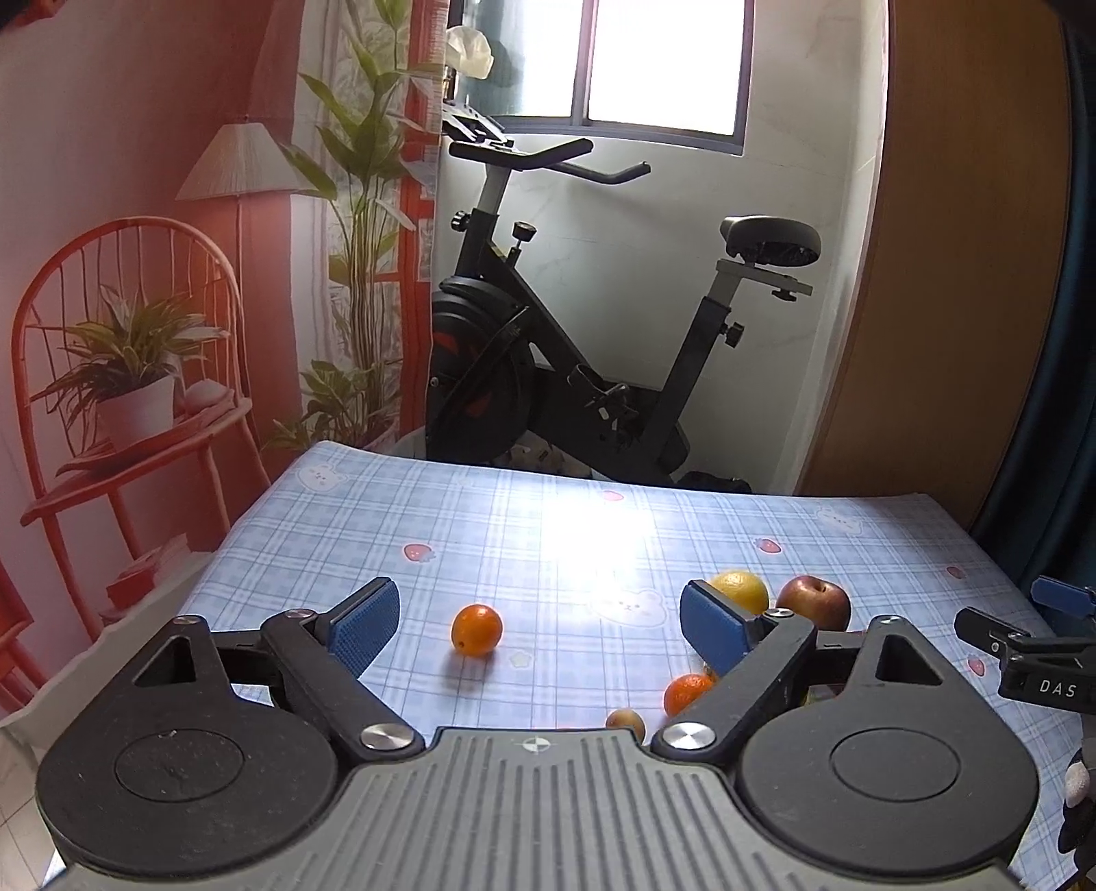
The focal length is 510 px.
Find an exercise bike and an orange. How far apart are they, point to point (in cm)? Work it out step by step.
Exercise bike: pixel (488, 394), depth ≈ 127.0 cm
Orange: pixel (477, 626), depth ≈ 33.6 cm
Gap across the image ≈ 29.5 cm
Depth gap = 127.0 - 33.6 = 93.4 cm
Distance = √(gap across the image² + depth gap²) = √(29.5² + 93.4²) = 97.9 cm
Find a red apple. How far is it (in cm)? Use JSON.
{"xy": [820, 601], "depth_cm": 33.9}
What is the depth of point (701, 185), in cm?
108.8
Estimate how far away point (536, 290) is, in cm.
140.6
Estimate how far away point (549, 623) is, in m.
0.385
